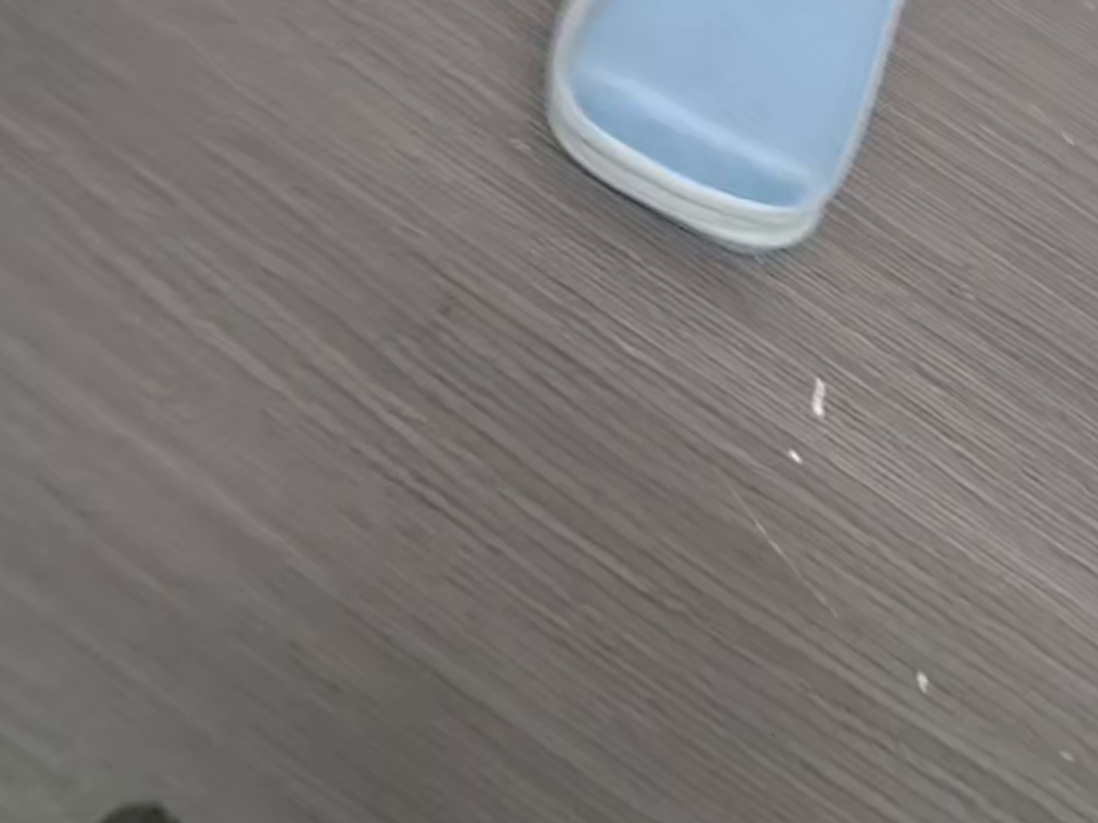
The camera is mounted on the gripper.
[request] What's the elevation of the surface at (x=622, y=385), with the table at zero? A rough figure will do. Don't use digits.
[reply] zero centimetres
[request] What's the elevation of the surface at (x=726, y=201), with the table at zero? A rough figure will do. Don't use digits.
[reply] three centimetres
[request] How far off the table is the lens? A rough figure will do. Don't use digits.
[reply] twenty-one centimetres
